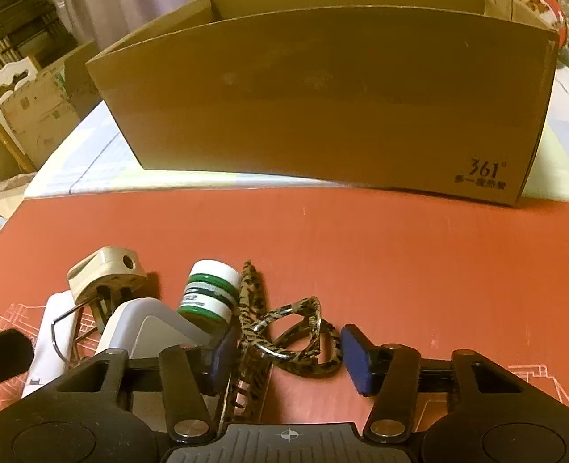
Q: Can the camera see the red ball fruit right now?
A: No
Q: i need the depth for the green-labelled white jar
I need it in centimetres.
A: Approximately 16.7 cm
